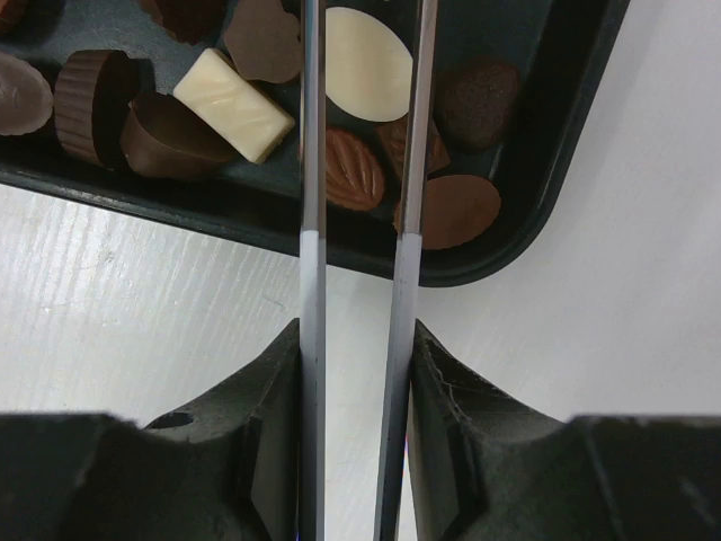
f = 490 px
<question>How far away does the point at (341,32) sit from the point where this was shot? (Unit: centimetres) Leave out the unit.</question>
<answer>14.8</answer>
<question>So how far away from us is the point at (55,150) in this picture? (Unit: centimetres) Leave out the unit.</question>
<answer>15.6</answer>
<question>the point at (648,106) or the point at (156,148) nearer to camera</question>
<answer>point at (156,148)</answer>
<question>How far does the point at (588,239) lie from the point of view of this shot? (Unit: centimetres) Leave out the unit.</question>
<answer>18.7</answer>
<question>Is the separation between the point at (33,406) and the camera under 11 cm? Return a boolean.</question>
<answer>False</answer>
